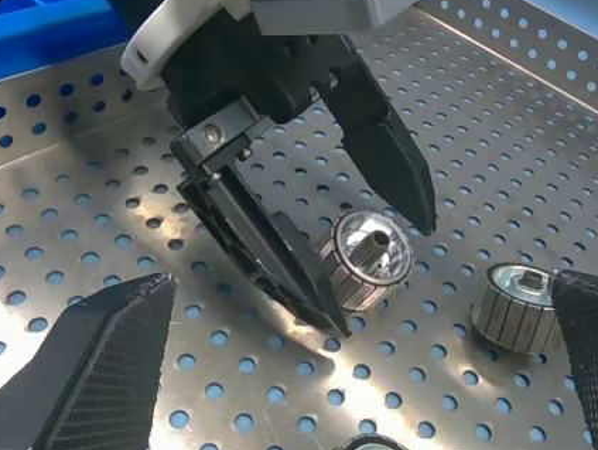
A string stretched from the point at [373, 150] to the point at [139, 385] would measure 7 inches.
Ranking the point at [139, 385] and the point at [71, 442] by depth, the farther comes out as the point at [139, 385].
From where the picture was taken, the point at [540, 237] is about 11 inches away.
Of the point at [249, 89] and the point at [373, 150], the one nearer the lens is the point at [249, 89].
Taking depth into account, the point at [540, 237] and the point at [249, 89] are 7 inches apart.
